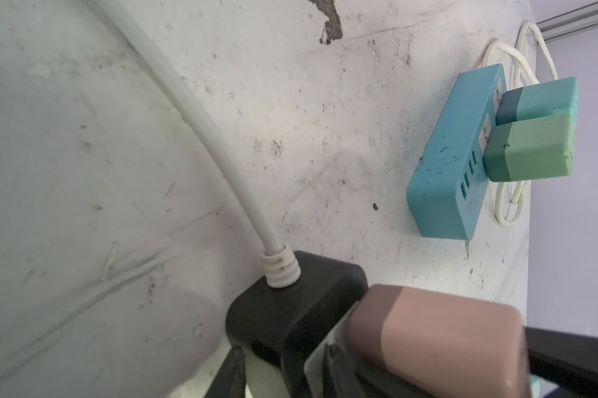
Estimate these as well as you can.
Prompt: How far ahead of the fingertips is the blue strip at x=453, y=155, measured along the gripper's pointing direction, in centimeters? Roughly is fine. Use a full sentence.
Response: Depth-wise, along the approach, the blue strip at x=453, y=155 lies in front of the fingers by 13 centimeters.

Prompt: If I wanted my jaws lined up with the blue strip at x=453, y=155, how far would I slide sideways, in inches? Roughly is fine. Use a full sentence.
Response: The lateral offset of the blue strip at x=453, y=155 from the gripper fingertips is 5 inches right.

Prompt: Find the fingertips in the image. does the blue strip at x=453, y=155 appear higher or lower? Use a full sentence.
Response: In the image, the blue strip at x=453, y=155 appears higher than the fingertips.

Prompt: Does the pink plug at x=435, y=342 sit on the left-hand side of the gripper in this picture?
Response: no

